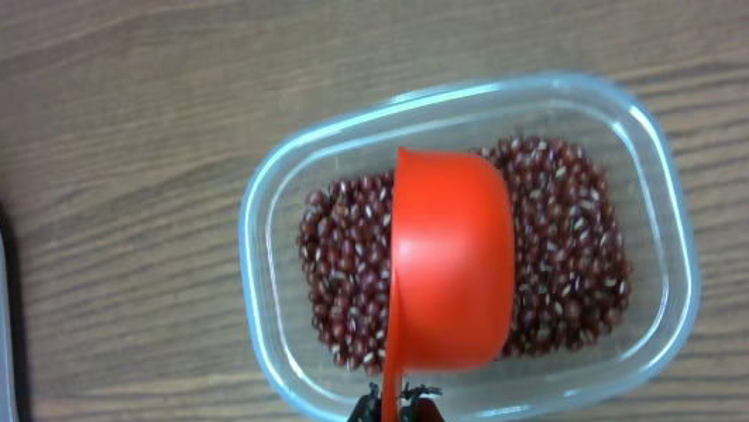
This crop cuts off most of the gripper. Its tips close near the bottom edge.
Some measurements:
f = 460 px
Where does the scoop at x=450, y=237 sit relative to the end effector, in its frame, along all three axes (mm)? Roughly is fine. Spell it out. Nine millimetres right, thirty-four millimetres up and sixteen millimetres forward
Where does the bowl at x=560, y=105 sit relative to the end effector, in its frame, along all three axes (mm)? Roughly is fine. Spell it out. Fifty-five millimetres right, fifty-one millimetres up and one hundred three millimetres forward
